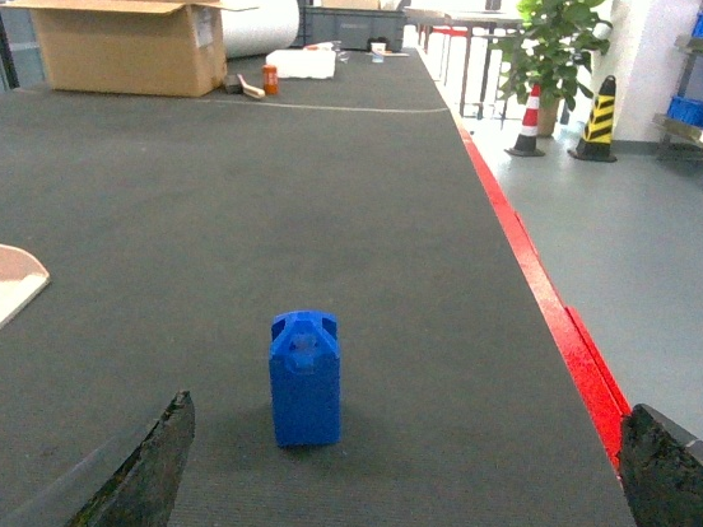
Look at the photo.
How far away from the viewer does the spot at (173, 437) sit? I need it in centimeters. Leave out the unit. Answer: 8.6
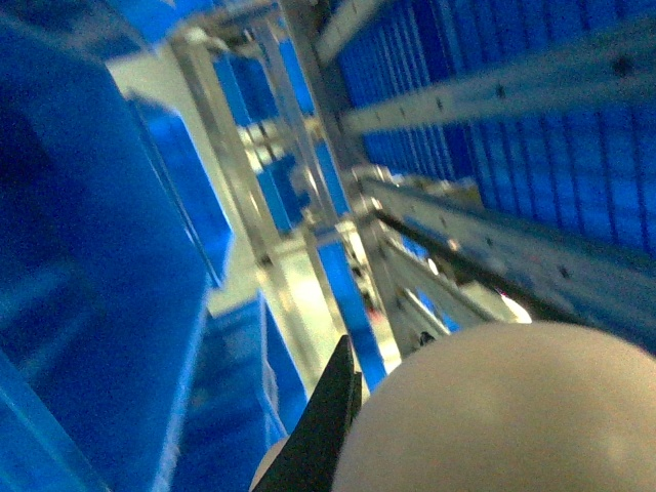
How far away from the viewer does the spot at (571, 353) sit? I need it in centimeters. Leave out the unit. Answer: 6.6
